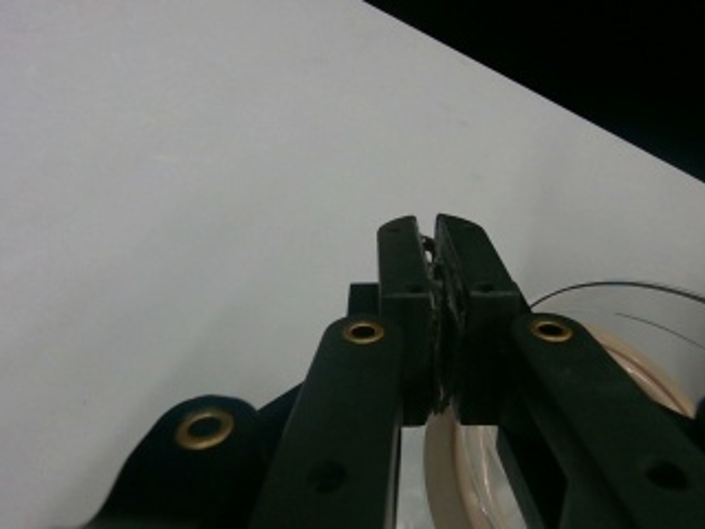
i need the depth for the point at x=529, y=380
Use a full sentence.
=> In camera coordinates, the point at x=529, y=380 has a depth of 6.6cm.
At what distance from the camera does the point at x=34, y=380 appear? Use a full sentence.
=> The camera is separated from the point at x=34, y=380 by 17.6cm.
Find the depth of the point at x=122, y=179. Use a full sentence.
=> Measured from the camera, the point at x=122, y=179 is 23.9cm away.
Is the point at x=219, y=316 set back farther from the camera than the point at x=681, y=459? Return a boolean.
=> True
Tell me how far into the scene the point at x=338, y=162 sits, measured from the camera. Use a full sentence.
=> The picture puts the point at x=338, y=162 at a depth of 29.1cm.
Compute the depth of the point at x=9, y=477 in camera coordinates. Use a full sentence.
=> The depth of the point at x=9, y=477 is 15.8cm.
